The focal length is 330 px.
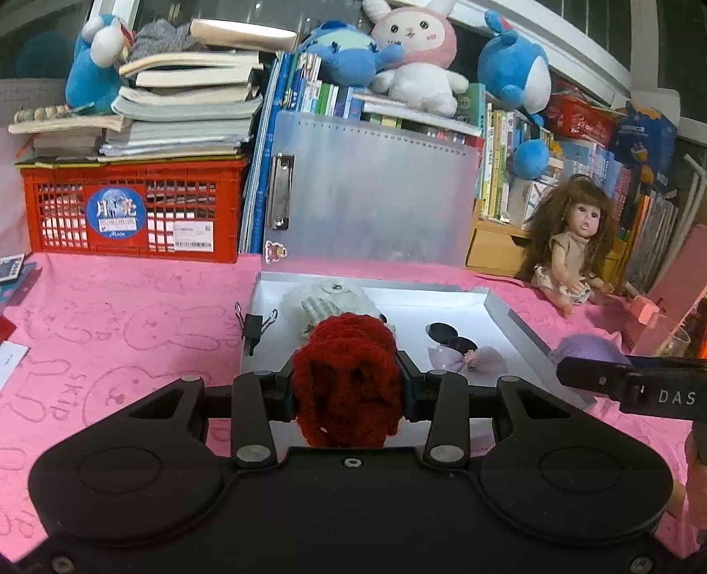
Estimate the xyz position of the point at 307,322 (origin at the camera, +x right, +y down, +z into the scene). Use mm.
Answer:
(-38, 38, 282)

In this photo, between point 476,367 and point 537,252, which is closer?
point 476,367

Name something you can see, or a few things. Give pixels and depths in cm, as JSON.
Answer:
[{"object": "pale bow clip", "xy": [468, 358], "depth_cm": 29.7}, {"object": "shallow white tray", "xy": [499, 305], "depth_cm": 39.2}, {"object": "red crate", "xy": [132, 208], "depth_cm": 37.5}, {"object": "translucent clipboard", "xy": [371, 190], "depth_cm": 45.5}, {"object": "red knitted scrunchie", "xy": [346, 375], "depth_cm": 11.1}, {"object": "black binder clip", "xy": [253, 329], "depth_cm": 25.8}]

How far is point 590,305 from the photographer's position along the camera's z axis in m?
0.50

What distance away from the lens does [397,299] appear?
15.28 inches

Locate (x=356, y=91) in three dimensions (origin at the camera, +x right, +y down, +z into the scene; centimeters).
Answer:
(0.7, -27.0, 42.2)

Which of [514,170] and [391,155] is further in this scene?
[514,170]

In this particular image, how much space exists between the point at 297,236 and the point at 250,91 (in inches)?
8.04

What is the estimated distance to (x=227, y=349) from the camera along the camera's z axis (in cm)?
27.5

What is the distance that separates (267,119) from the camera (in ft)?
1.27

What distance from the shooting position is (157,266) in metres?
0.39

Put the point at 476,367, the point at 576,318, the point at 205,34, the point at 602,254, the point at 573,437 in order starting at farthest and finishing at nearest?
1. the point at 602,254
2. the point at 576,318
3. the point at 205,34
4. the point at 476,367
5. the point at 573,437

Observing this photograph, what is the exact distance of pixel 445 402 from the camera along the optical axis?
0.267 ft

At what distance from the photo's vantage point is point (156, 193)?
1.225 ft

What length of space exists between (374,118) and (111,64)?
0.41 m

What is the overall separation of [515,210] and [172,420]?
0.64m

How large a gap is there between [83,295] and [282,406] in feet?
1.14

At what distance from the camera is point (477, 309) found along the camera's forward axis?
41.3 centimetres
